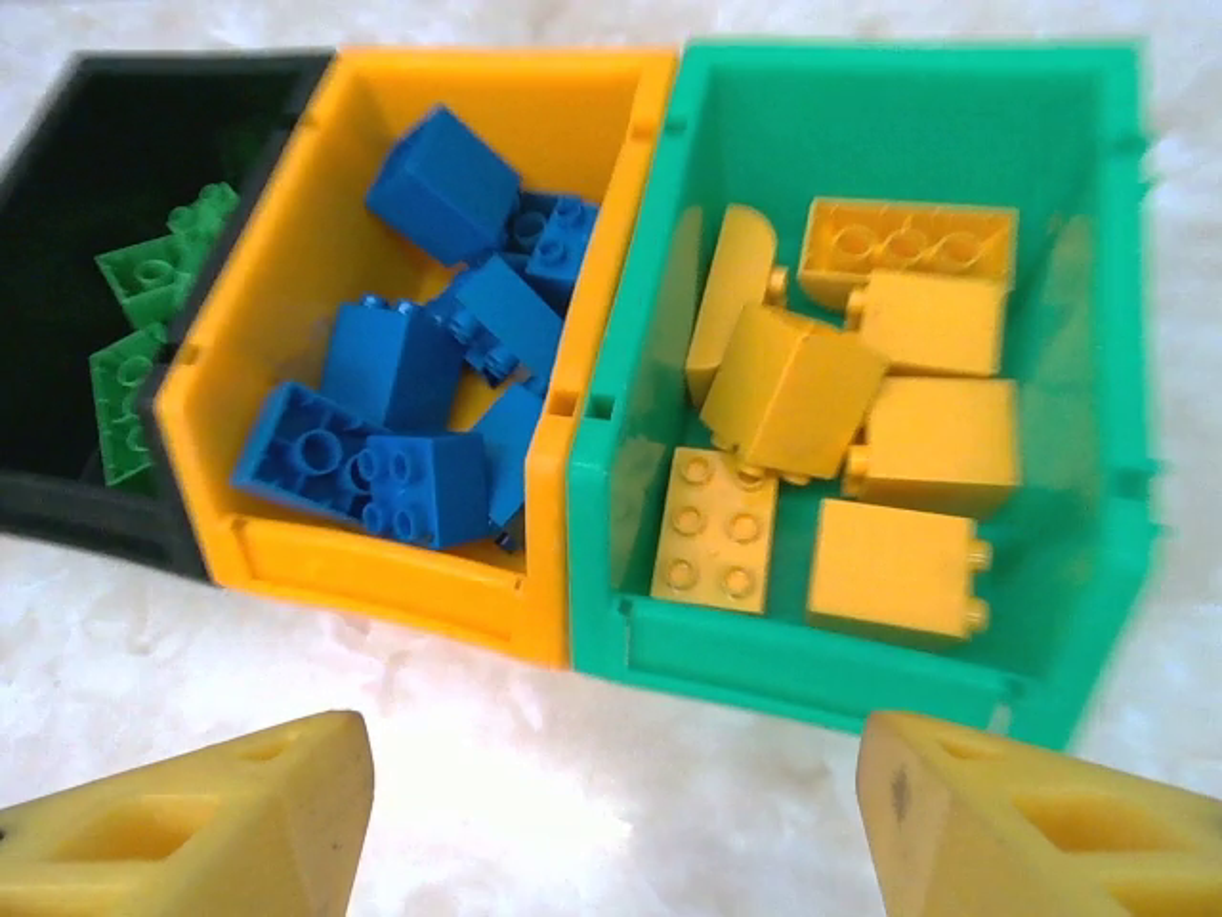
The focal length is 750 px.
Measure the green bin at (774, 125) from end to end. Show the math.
Physical size ≈ 18.4 cm
Edges: (859, 726), (867, 46)
Apparent size = √((867 - 859)² + (726 - 46)²) = 680 px
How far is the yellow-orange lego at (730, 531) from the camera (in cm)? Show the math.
Physical size ≈ 3.2 cm
Edges: (663, 521), (773, 538)
Apparent size = √((773 - 663)² + (538 - 521)²) = 111 px
Depth = focal length · physical size / apparent size = 750 · 3.2 / 111 = 21.6 cm
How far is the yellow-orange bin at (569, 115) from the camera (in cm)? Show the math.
Physical size ≈ 18.1 cm
Edges: (348, 608), (448, 52)
Apparent size = √((448 - 348)² + (608 - 52)²) = 565 px
Depth = focal length · physical size / apparent size = 750 · 18.1 / 565 = 24.0 cm
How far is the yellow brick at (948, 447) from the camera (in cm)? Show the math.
Physical size ≈ 4.1 cm
Edges: (861, 444), (1015, 450)
Apparent size = √((1015 - 861)² + (450 - 444)²) = 154 px
Depth = focal length · physical size / apparent size = 750 · 4.1 / 154 = 20.0 cm
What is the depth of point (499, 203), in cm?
26.6
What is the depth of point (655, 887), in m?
0.21
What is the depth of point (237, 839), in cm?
6.3
